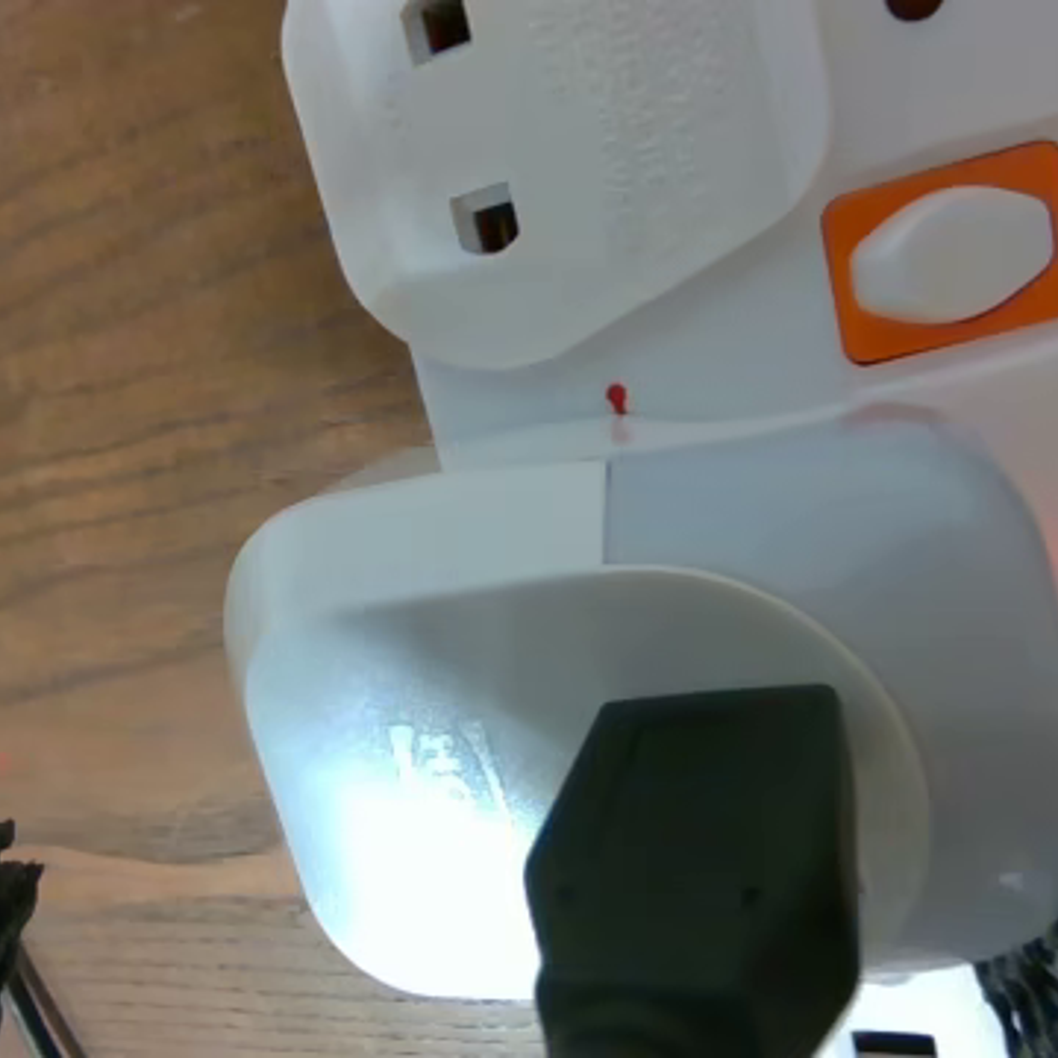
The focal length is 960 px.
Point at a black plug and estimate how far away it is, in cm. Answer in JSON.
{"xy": [689, 871], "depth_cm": 4.8}
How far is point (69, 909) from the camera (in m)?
0.195
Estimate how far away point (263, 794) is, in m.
0.168
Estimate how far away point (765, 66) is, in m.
0.082
